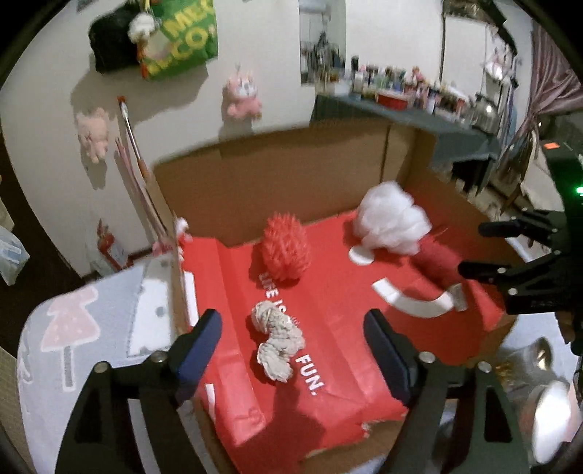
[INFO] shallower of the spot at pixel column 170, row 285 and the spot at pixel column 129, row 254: the spot at pixel column 170, row 285
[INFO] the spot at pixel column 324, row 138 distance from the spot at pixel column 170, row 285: 10 inches
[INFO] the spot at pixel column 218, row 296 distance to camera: 8 inches
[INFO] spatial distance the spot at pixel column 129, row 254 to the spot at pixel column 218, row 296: 54 inches
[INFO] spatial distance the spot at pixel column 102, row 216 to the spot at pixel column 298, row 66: 53 inches
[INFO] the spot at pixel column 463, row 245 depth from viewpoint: 10 inches
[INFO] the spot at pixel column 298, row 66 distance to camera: 34 inches
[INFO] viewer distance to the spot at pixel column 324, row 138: 9 inches
